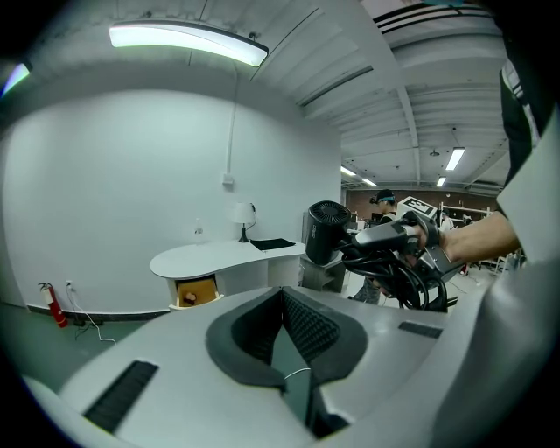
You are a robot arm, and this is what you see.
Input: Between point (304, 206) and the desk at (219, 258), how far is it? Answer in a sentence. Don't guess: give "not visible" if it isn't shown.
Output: It comes to 124.0 cm.
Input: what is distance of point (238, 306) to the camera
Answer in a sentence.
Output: The camera is 7.3 cm from point (238, 306).
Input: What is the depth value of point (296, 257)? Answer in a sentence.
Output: It's 105.8 cm away.
